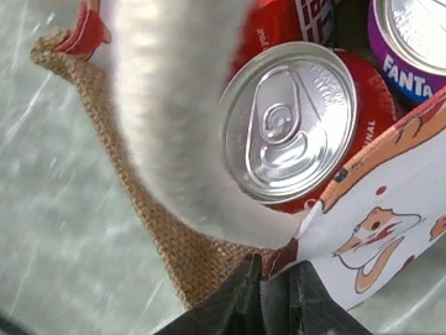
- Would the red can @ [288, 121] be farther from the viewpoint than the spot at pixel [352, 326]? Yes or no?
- yes
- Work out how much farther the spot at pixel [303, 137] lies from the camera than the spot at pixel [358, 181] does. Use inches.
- Just about 1.4in.
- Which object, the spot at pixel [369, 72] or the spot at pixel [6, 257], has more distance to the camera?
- The spot at pixel [6, 257] is deeper.
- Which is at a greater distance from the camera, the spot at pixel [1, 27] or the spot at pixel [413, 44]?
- I think the spot at pixel [1, 27].
